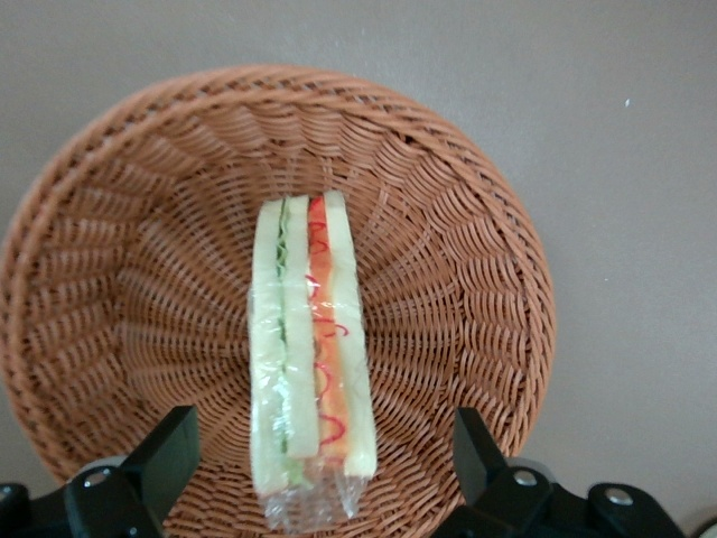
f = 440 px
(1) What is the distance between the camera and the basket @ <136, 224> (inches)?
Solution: The distance from the camera to the basket @ <136, 224> is 10 inches.
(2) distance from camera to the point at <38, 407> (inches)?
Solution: The depth at the point at <38, 407> is 9 inches.
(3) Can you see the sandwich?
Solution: yes
